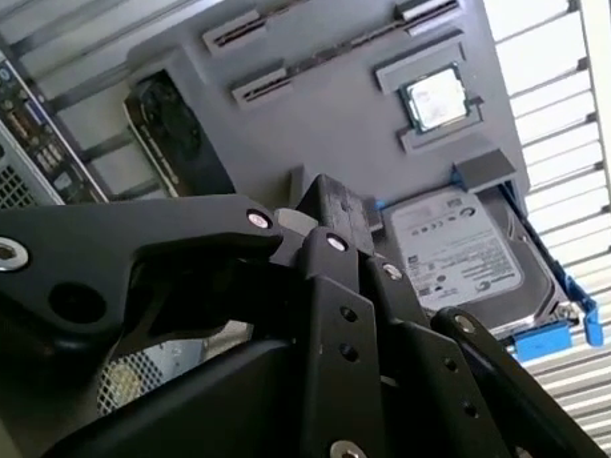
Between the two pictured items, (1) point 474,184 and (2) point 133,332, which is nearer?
(2) point 133,332

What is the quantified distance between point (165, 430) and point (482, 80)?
323 millimetres

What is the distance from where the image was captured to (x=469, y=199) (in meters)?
0.346

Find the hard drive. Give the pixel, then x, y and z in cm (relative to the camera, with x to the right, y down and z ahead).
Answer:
[463,254], at (9.3, 1.5, 30.8)

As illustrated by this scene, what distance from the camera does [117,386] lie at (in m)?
0.344

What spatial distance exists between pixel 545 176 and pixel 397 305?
1.040 feet

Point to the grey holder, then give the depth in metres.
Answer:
(322, 135), 0.355 metres

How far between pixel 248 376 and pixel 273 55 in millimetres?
281

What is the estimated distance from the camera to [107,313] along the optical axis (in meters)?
0.069

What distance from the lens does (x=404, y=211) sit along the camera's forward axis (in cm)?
36.6

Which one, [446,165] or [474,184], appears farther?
[446,165]

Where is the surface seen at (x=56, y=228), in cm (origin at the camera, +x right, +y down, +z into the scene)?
(-3.7, 0.0, 7.8)

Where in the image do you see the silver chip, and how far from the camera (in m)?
(435, 101), 0.332 m

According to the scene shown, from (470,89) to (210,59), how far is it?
6.54 inches

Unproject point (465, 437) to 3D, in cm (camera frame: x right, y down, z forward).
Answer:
(2.3, 3.0, 7.5)

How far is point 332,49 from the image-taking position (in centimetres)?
32.4

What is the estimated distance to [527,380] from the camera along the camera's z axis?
10.7cm

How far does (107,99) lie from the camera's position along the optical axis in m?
0.349

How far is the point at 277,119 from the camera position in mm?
349

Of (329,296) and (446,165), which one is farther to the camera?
(446,165)
